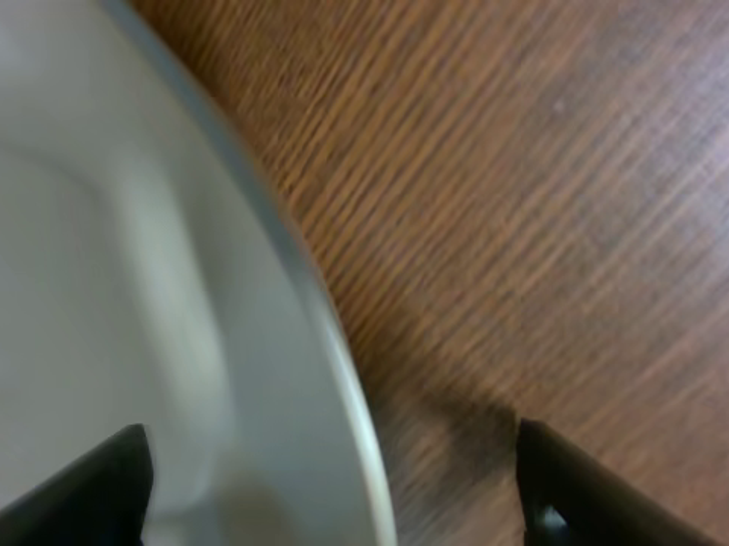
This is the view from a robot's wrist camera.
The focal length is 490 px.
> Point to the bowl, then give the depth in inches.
(25, 273), 4.0 inches
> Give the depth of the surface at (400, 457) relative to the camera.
4.3 inches
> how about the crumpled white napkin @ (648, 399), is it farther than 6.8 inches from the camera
no crumpled white napkin in view
